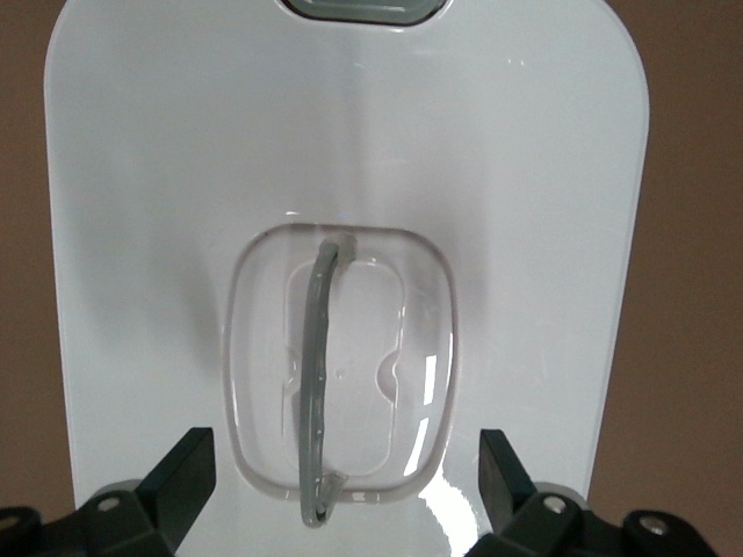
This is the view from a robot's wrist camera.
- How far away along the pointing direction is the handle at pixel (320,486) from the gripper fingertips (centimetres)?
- 2.8 cm.
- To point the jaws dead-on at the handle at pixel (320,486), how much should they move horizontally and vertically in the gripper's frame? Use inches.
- Left 0.5 in; down 1.1 in.
